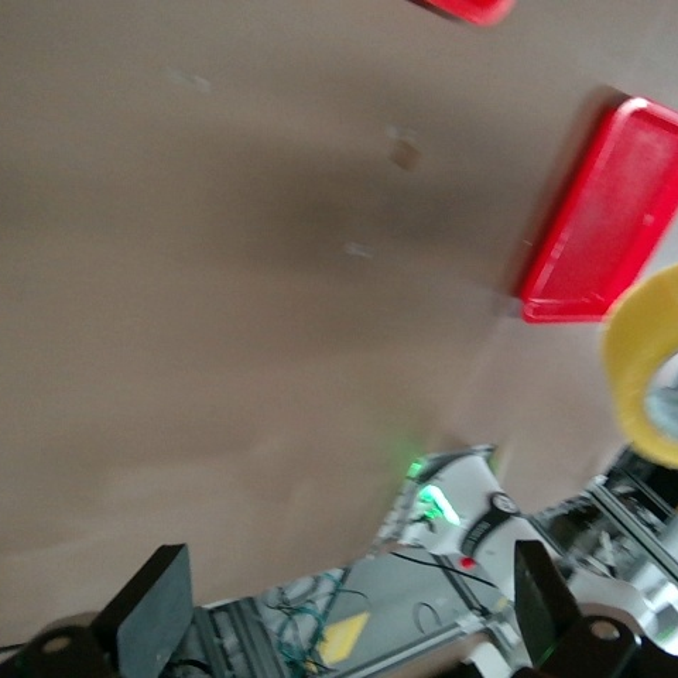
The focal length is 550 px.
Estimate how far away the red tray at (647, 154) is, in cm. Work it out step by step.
Actual span ≈ 34.1 cm
Edge pixels: (565, 321), (671, 110)
Span in pixels = sqrt((671 - 565)^2 + (321 - 110)^2) = 236 px
Depth = focal length * actual span / span in pixels = 550 * 34.1 / 236 = 79.5 cm
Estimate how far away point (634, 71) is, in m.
0.693
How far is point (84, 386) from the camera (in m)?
0.534
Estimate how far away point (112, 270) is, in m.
0.484
